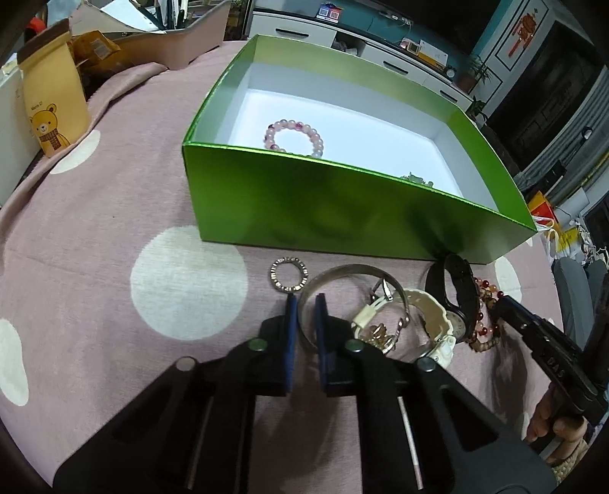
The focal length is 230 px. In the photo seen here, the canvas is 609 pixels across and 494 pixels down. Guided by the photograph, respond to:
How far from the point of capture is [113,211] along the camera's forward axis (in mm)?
122

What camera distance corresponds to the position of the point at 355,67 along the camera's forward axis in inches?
8.01

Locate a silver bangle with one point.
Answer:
[343,276]

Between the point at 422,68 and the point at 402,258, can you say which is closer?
the point at 402,258

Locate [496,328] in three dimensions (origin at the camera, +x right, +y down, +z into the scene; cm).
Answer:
(18.7, 8.5, 15.8)

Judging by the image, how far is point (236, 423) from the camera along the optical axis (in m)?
0.044

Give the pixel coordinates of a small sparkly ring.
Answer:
(288,274)

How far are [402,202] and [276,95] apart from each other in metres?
0.210

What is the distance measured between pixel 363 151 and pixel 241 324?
0.628ft

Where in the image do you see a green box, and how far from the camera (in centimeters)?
(343,213), 11.1 centimeters

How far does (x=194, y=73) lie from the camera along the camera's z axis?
22.9 cm

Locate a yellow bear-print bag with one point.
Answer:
(51, 99)

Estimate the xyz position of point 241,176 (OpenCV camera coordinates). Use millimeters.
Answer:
(-25, -25, 87)

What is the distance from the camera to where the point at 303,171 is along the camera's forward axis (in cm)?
8.6

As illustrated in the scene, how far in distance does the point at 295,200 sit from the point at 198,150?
4.6 centimetres

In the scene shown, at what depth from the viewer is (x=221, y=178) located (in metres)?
0.087

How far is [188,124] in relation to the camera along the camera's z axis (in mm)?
178

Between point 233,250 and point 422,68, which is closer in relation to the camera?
point 233,250

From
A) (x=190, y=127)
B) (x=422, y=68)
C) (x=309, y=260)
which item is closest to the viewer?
(x=190, y=127)

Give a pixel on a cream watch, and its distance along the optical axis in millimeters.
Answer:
[430, 319], 128 millimeters

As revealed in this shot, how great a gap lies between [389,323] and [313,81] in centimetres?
25.4

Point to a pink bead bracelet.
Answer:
(295,137)

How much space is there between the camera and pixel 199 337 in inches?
4.21
